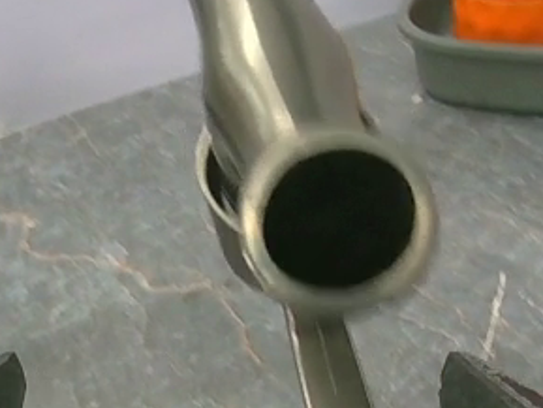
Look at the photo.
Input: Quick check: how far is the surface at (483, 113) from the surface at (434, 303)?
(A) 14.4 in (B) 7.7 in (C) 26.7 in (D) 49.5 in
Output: B
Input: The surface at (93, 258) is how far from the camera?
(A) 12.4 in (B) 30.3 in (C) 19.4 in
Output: C
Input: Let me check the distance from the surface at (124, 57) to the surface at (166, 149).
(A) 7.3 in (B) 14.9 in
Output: A
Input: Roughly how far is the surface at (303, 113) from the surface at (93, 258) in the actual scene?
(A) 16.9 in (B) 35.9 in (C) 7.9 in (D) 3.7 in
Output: A
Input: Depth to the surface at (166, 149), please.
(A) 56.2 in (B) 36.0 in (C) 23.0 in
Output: C
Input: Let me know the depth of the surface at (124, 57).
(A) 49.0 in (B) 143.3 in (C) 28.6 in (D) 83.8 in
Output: C
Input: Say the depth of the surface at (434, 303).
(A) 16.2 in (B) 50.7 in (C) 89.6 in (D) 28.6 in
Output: A
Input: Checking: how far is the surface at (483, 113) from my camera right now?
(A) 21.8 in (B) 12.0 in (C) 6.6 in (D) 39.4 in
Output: A
